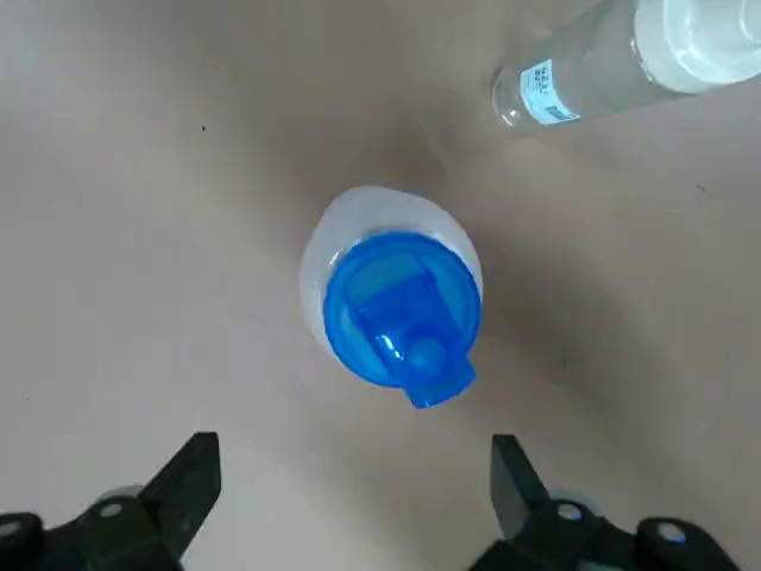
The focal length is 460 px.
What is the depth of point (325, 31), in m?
0.37
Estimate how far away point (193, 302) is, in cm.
41.5
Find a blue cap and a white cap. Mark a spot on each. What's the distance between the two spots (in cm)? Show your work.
Blue cap: pixel (402, 300), depth ≈ 17.1 cm
White cap: pixel (698, 46), depth ≈ 17.9 cm
Gap in the image plane ≈ 15.3 cm
Depth gap = 17.9 - 17.1 = 0.8 cm
Distance = √(gap in the image plane² + depth gap²) = √(15.3² + 0.8²) = 15.3 cm
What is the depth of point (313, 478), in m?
0.47
